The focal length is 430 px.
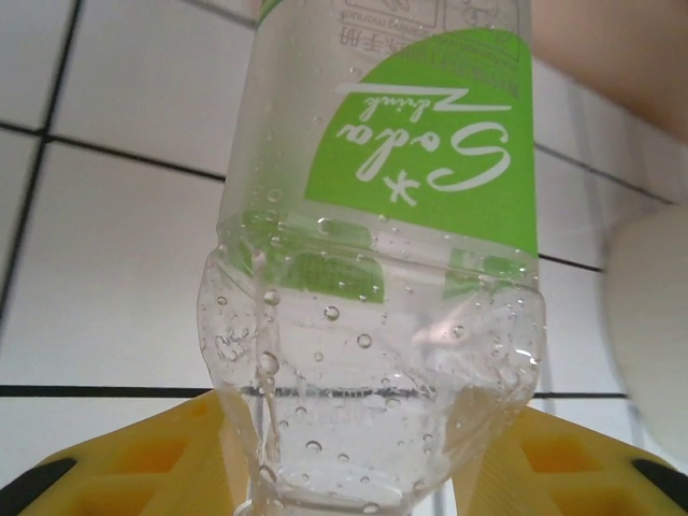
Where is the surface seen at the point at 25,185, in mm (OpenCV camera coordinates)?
(-124, -29, 165)

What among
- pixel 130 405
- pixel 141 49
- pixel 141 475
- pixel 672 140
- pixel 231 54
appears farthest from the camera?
pixel 672 140

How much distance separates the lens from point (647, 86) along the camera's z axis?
0.439 m

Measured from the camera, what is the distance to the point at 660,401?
0.305m

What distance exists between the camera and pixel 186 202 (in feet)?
0.641

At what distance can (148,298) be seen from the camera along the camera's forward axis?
0.580 ft

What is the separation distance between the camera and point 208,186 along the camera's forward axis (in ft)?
0.664

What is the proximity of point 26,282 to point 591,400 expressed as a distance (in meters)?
0.345

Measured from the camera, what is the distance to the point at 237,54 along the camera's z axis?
0.754ft

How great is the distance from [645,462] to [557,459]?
0.012m

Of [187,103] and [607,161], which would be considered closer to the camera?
[187,103]

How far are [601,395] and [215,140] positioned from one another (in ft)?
1.038

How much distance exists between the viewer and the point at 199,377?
17.9cm

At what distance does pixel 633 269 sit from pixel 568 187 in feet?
0.275

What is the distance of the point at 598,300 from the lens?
340mm

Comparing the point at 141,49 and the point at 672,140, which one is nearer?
the point at 141,49

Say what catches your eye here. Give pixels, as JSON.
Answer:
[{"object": "green-label bottle", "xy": [376, 247]}]

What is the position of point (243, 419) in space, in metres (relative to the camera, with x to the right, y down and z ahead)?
(-0.016, 0.025, 0.067)
